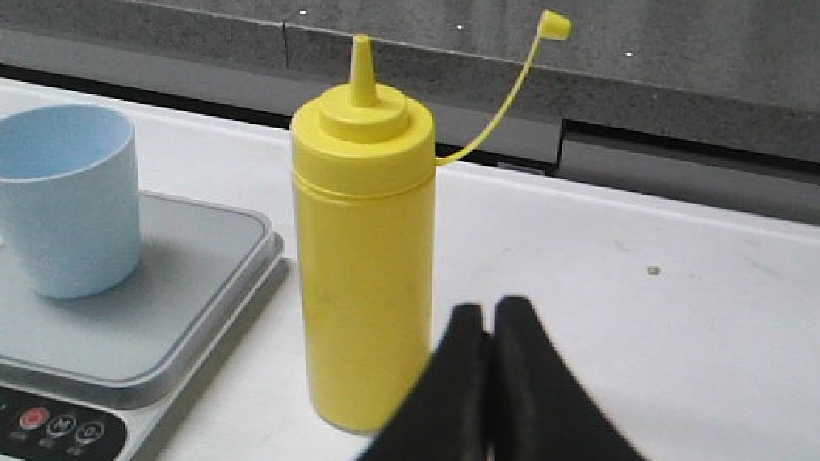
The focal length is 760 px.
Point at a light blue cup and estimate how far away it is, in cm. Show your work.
Pixel: (70, 226)
Edges: (63, 106), (73, 296)
Size in pixels = √((73 − 63)² + (296 − 106)²) = 190 px
Real size ≈ 10.0 cm
Depth = focal length × real size / size in pixels = 760 × 10.0 / 190 = 40.0 cm
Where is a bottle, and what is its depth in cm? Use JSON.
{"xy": [365, 161], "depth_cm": 30.4}
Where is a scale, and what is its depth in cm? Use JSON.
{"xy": [95, 368], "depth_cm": 36.3}
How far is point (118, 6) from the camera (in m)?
0.62
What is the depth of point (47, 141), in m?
0.40
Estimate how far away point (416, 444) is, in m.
0.08
